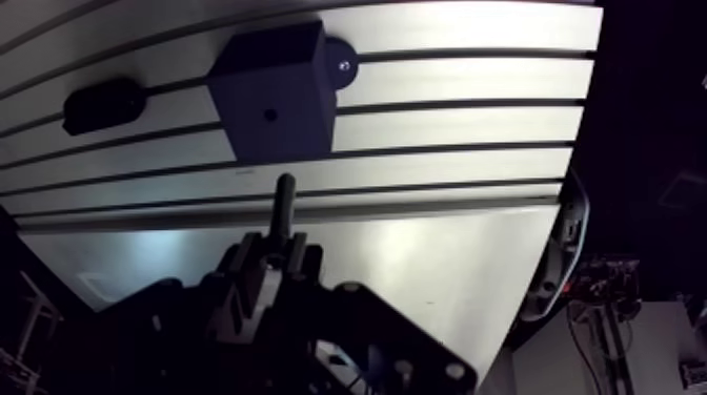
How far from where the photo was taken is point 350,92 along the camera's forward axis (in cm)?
33.1

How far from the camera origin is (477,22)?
275mm

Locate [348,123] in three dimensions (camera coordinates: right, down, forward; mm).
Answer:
(0, -76, 355)

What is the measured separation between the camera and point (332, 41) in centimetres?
29.0

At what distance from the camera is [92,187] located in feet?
1.417

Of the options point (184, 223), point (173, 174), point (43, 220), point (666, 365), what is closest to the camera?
point (173, 174)

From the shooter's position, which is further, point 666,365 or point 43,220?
point 666,365

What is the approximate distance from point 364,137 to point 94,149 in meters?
0.303

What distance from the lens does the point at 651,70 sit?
1198 millimetres

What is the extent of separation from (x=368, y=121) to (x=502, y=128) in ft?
0.407

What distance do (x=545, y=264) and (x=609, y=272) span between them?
1966 millimetres

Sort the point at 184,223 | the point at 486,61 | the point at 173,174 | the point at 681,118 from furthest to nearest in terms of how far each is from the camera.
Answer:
1. the point at 681,118
2. the point at 184,223
3. the point at 173,174
4. the point at 486,61

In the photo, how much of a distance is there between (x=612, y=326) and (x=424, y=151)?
91.05 inches

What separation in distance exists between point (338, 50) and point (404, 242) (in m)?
0.243

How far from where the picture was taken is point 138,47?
0.984 feet

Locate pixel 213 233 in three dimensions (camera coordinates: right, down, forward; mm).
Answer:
(-162, 30, 461)

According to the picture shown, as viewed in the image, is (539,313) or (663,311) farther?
(663,311)

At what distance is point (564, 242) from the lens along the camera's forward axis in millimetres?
435

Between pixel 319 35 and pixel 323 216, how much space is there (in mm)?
216

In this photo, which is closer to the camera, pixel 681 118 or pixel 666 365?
pixel 681 118

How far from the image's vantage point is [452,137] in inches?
14.14

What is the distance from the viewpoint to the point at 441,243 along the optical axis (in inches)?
18.11

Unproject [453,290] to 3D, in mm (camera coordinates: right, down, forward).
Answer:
(144, 113, 535)
